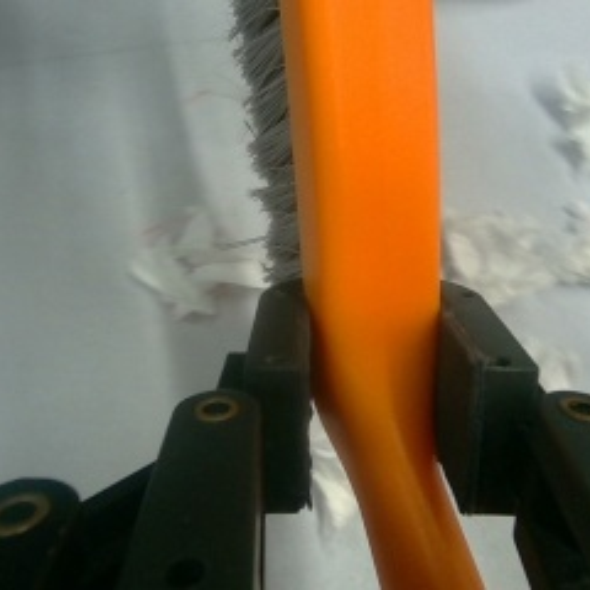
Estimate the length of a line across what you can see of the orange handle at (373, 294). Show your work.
True size: about 2.2 cm
Endpoints: (310, 300), (437, 289)
Size in the image = sqrt((437 - 310)^2 + (300 - 289)^2) = 127 px
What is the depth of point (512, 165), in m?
0.263
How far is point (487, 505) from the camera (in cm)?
7.9
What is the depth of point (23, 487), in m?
0.060
